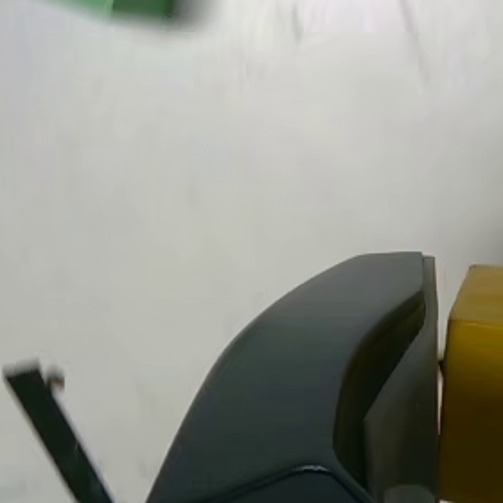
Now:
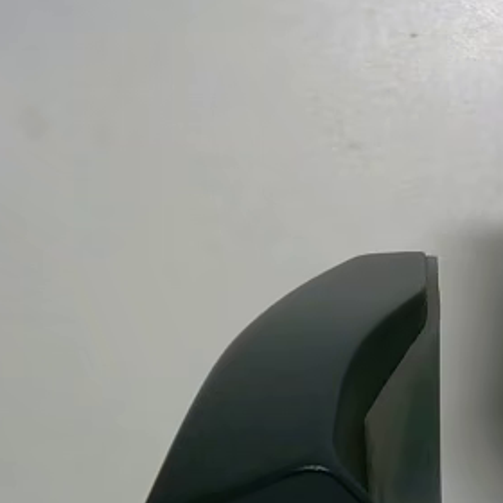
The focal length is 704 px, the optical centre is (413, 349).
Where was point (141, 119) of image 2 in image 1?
out of view
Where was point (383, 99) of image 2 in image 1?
out of view
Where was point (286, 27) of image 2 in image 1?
out of view
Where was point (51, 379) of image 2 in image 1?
out of view
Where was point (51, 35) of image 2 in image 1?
out of view
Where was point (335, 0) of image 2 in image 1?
out of view
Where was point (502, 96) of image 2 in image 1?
out of view
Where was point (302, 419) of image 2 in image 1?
on the gripper
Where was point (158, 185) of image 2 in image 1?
out of view
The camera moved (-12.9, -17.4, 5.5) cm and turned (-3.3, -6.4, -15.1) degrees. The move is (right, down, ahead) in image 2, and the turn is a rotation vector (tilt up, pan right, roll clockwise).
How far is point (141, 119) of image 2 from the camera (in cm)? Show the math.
In image 1: out of view, so can't triangulate
Depth by eye ~ 20.9 cm
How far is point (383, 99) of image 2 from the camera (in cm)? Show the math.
In image 1: out of view, so can't triangulate
Depth by eye ~ 18.3 cm
